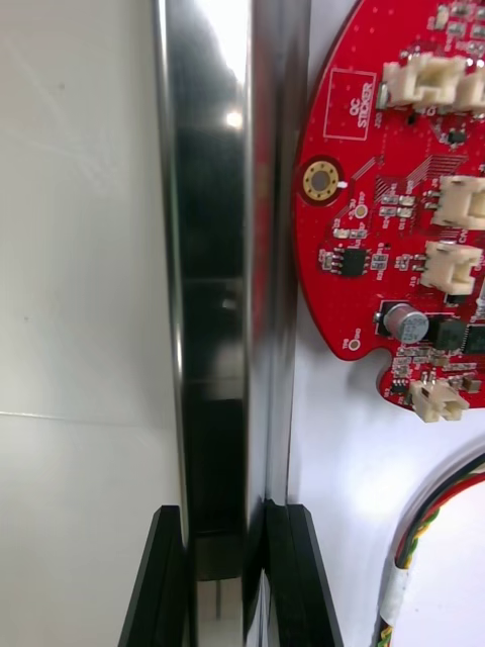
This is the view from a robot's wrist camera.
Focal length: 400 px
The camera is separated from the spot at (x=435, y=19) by 7.1 cm.
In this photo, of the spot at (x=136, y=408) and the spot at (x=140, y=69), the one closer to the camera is the spot at (x=140, y=69).
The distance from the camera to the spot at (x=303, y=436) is 11.7 cm.
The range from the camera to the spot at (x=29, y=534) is 14.0 cm.
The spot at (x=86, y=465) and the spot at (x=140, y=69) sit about 11.2 cm from each other.
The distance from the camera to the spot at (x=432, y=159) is 8.0 cm.
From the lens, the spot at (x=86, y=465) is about 12.6 cm away.
